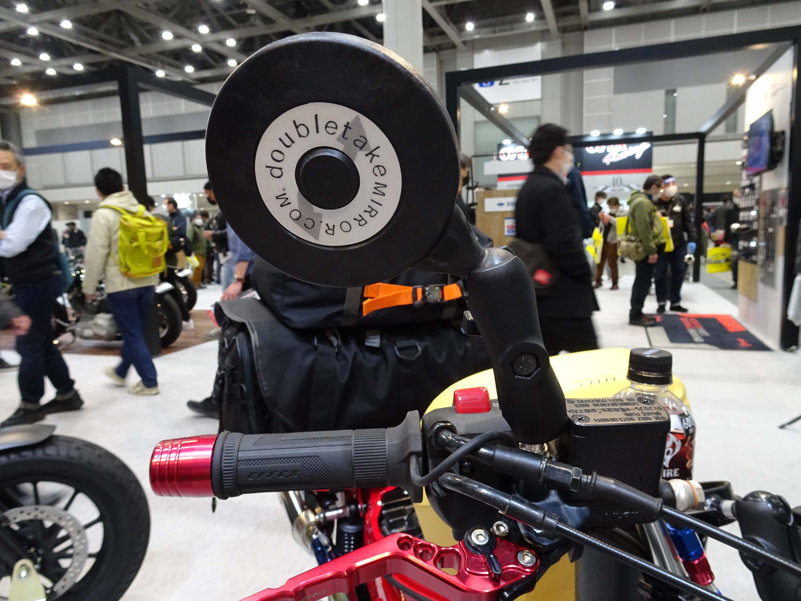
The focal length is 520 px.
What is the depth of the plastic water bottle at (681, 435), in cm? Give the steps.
Edge pixels: (634, 348), (679, 478)
Actual size ≈ 17.8 cm
Size in pixels = √((679 - 634)² + (478 - 348)²) = 138 px
Distance from the camera = focal length · actual size / size in pixels = 520 · 17.8 / 138 = 67.1 cm
